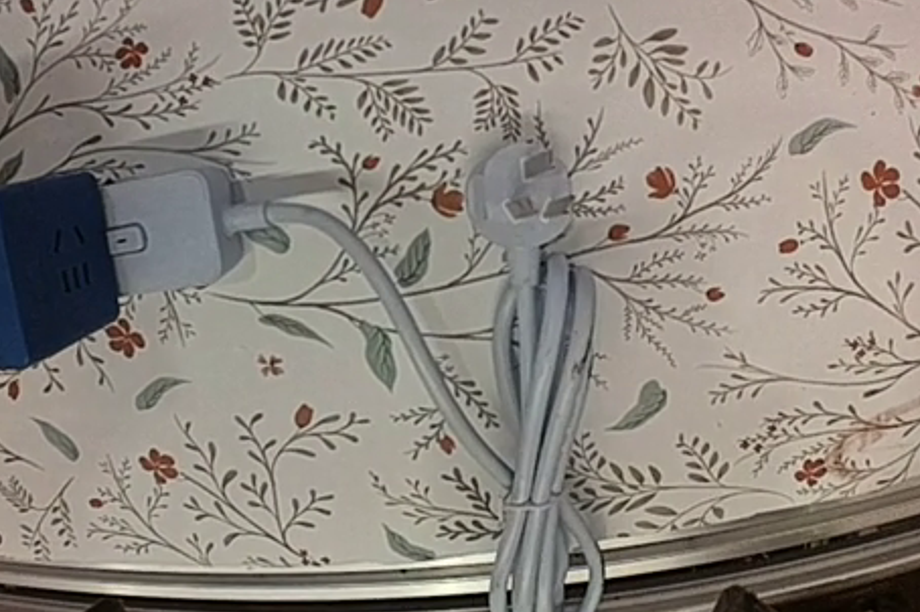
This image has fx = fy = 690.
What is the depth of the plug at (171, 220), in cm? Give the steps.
Actual size ≈ 4.2 cm
Endpoints: (163, 175), (183, 287)
Apparent size = √((183 − 163)² + (287 − 175)²) = 114 px
Distance from the camera = focal length × actual size / apparent size = 690 × 4.2 / 114 = 25.4 cm
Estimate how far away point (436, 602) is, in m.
0.31
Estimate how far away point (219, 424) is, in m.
0.29
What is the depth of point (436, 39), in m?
0.24
